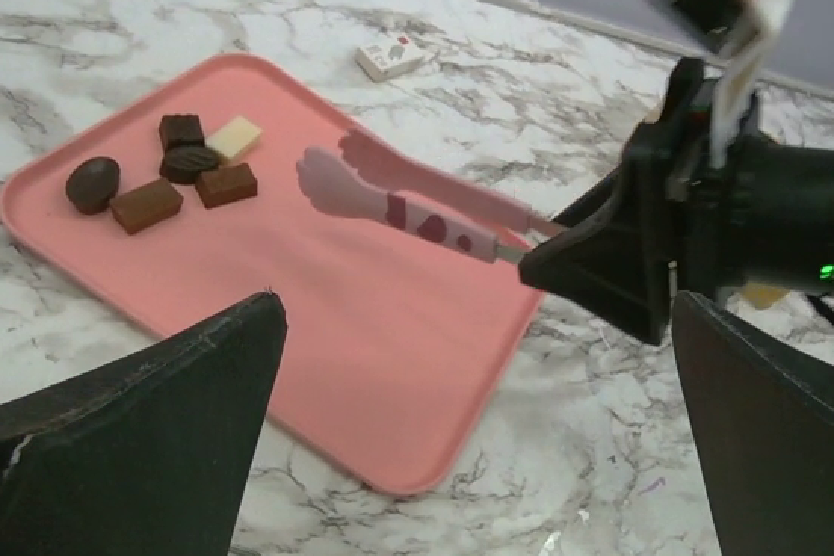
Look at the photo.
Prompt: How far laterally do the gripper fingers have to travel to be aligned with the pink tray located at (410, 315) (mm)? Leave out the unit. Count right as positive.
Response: -58

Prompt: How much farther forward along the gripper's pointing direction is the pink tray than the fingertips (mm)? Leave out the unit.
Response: 158

